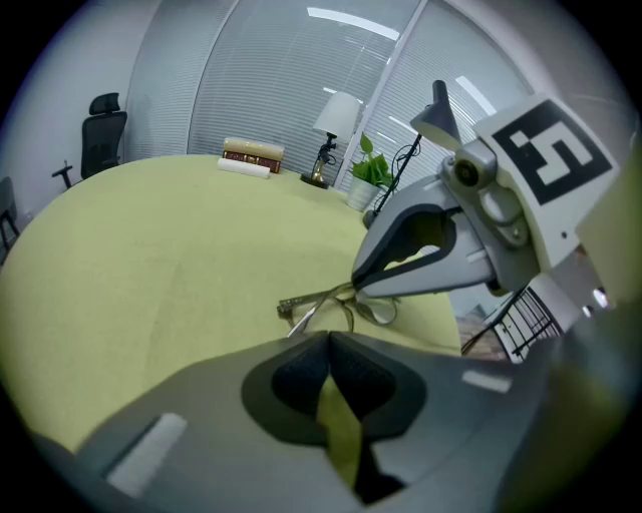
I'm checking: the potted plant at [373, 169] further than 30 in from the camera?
no
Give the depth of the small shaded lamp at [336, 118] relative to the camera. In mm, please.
The depth is 428 mm.
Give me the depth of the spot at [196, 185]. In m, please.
I'd say 0.242 m.
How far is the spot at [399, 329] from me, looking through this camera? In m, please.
About 0.149 m from the camera.
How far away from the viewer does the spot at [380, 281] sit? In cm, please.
Roughly 11.6 cm.
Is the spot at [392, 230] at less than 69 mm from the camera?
no
